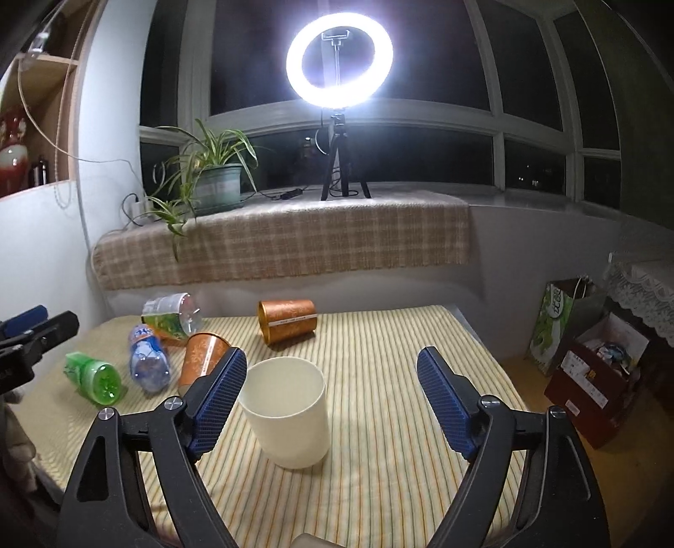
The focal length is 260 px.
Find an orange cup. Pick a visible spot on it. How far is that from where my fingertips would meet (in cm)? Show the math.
Where the fingertips would meet: pixel (334, 352), depth ≈ 12.9 cm
Orange cup: pixel (284, 320), depth ≈ 37.8 cm
Forward = object depth − fingertip depth = 37.8 − 12.9 = 24.9 cm
Right of the fingertips ≈ -7.2 cm
Down from the fingertips ≈ 2.3 cm
Distance = √(forward² + right² + down²) = √(24.9² + (-7.2)² + 2.3²) = 26.0 cm
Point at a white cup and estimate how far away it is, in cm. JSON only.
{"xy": [282, 398], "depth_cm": 22.9}
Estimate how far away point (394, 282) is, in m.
0.510
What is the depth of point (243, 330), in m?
0.440
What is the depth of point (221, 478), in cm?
18.2
